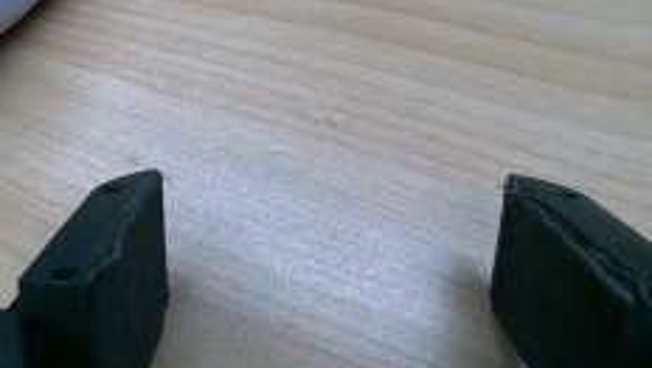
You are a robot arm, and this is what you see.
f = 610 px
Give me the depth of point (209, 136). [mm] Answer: 122 mm
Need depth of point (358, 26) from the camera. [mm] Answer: 139 mm
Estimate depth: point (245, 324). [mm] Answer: 103 mm
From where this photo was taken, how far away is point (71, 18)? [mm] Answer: 135 mm
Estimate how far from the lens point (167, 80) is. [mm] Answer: 128 mm
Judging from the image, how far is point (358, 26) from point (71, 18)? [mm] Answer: 65 mm
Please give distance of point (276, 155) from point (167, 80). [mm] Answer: 30 mm
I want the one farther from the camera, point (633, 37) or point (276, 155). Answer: point (633, 37)
